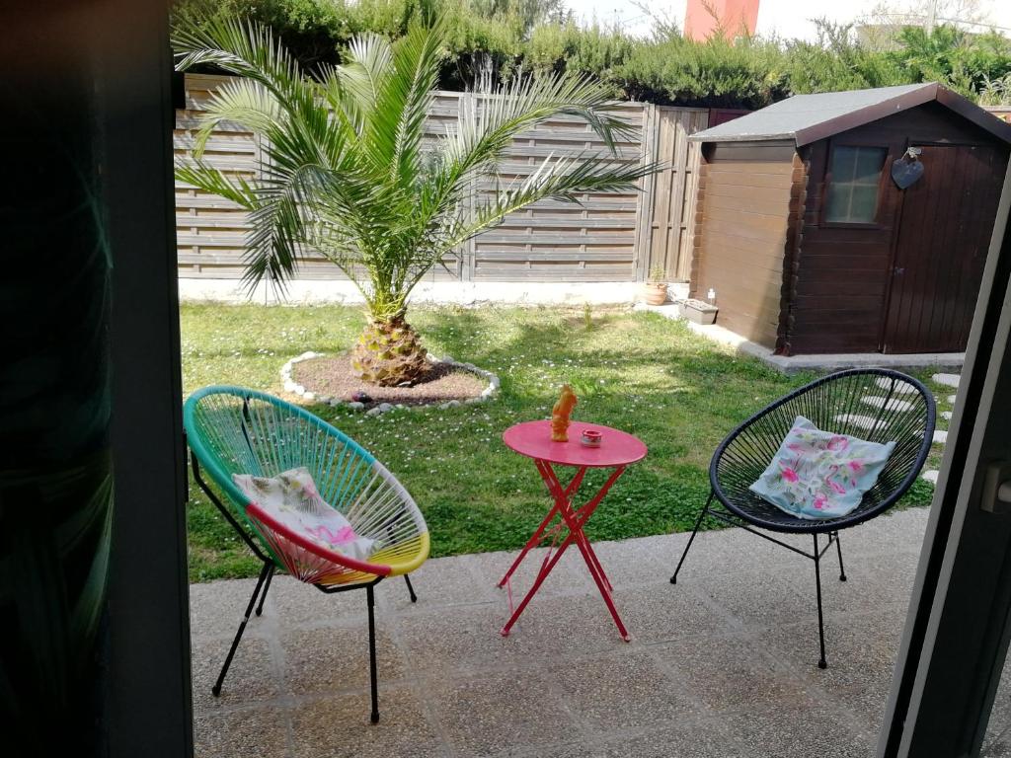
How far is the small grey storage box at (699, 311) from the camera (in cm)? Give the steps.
Edges: (680, 306), (716, 317)
Actual size ≈ 33.4 cm
Size in the image = √((716 - 680)² + (317 - 306)²) = 38 px
Focal length ≈ 870 px
Distance = focal length × actual size / size in the image = 870 × 33.4 / 38 = 764.7 cm
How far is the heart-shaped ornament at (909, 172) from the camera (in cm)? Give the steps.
Edges: (890, 173), (923, 173)
Actual size ≈ 24.8 cm
Size in the image = 923 - 890 = 33 px
Distance = focal length × actual size / size in the image = 870 × 24.8 / 33 = 653.8 cm
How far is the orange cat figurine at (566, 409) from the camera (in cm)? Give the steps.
Edges: (569, 385), (554, 441)
Actual size ≈ 19.3 cm
Size in the image = √((569 - 554)² + (441 - 385)²) = 58 px
Distance = focal length × actual size / size in the image = 870 × 19.3 / 58 = 289.5 cm
